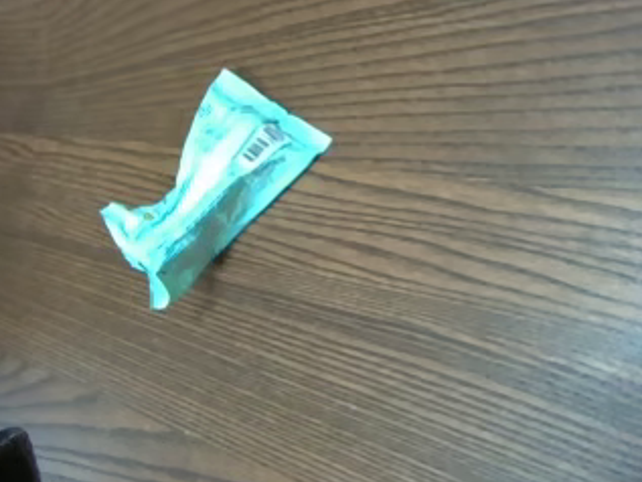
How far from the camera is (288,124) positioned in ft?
1.181

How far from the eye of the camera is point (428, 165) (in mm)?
318

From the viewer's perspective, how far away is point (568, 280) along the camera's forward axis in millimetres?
272

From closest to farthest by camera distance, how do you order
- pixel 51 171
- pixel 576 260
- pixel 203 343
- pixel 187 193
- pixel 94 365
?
pixel 576 260 < pixel 187 193 < pixel 203 343 < pixel 94 365 < pixel 51 171

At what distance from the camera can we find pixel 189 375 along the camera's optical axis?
1.265 ft

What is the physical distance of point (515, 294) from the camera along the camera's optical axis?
28.4cm

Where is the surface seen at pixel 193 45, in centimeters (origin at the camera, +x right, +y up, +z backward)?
(-8.2, 12.7, -42.8)

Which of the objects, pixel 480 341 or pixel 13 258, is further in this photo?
pixel 13 258

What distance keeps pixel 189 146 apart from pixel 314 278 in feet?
0.329

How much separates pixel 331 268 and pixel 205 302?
0.290 ft

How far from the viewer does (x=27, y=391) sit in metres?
0.470

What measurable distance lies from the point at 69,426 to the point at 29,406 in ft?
0.158

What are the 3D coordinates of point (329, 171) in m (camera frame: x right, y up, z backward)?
(0.005, 0.037, -0.351)

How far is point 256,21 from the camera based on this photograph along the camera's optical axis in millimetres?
400

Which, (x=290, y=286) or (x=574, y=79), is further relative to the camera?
(x=290, y=286)

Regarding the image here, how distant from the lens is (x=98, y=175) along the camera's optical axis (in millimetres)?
463

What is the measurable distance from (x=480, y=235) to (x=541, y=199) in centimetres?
3.2

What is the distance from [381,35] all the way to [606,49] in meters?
0.117

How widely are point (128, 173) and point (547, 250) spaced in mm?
285

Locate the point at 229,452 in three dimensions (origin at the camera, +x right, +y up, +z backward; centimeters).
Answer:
(-4.9, -11.5, -36.0)

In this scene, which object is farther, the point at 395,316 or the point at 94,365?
the point at 94,365

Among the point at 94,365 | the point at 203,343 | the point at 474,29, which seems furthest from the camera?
the point at 94,365

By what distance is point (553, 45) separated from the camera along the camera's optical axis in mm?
291
